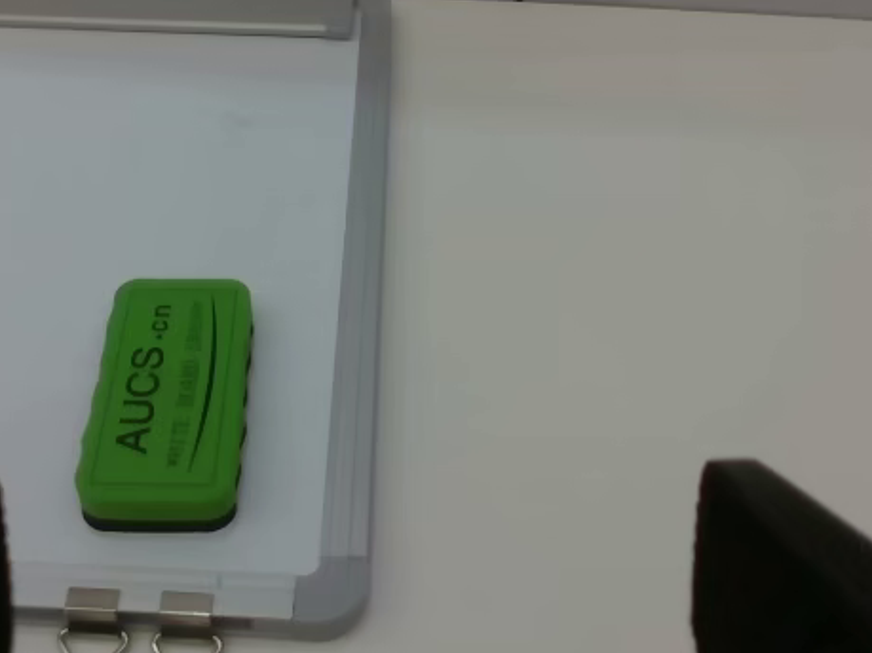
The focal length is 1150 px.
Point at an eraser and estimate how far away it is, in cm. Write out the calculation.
Location: (166, 403)
Endpoints: (94, 400), (246, 410)
Apparent size = √((246 - 94)² + (410 - 400)²) = 152 px
True size ≈ 5.9 cm
Distance from the camera = focal length · true size / apparent size = 1150 · 5.9 / 152 = 44.6 cm
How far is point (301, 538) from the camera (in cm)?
42.1
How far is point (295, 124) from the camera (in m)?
0.58
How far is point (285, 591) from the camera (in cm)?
40.4
